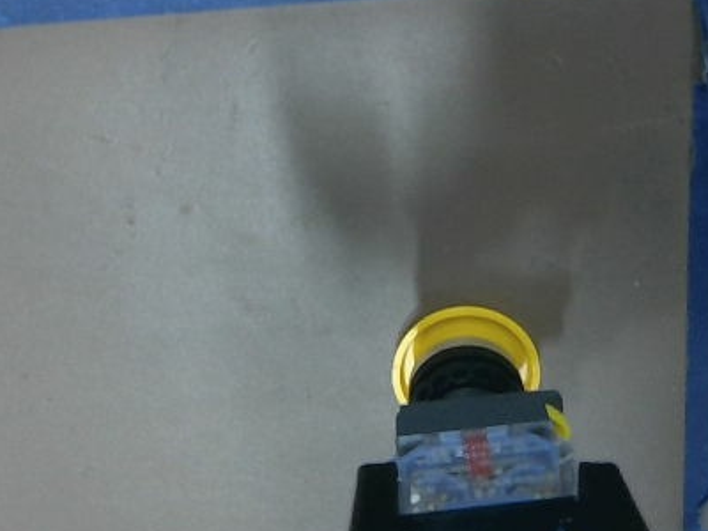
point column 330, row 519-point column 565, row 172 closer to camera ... point column 565, row 172
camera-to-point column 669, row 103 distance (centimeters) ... 19.2
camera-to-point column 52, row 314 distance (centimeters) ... 23.1
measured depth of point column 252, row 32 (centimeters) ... 19.8
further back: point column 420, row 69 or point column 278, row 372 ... point column 278, row 372
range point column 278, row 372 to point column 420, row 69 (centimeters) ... 9.1
